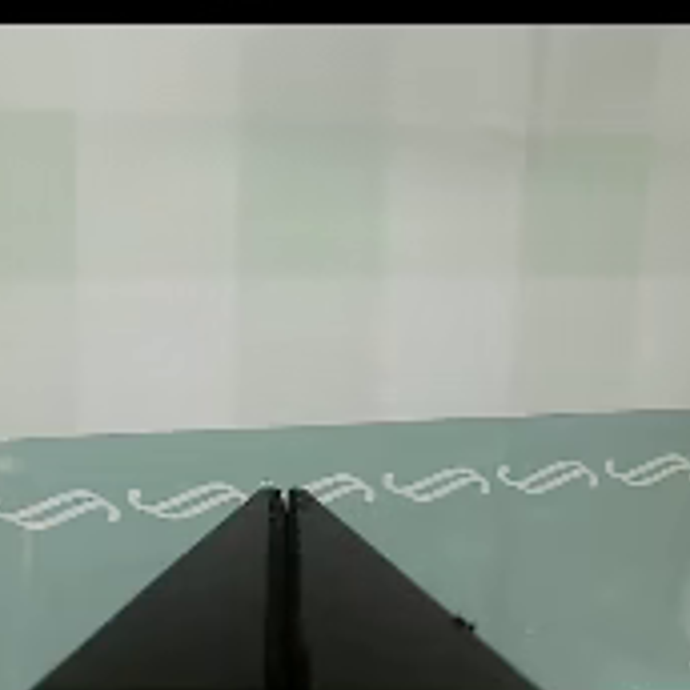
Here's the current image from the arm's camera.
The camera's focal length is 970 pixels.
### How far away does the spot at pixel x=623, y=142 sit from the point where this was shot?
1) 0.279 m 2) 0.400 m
1

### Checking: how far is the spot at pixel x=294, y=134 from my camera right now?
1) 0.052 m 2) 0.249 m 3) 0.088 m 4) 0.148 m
2

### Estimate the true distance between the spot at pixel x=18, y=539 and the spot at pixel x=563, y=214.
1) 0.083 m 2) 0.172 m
2

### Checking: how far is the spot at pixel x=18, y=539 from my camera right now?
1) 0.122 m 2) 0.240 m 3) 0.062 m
2

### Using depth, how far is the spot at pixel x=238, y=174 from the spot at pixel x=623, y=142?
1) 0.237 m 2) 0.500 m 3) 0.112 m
3

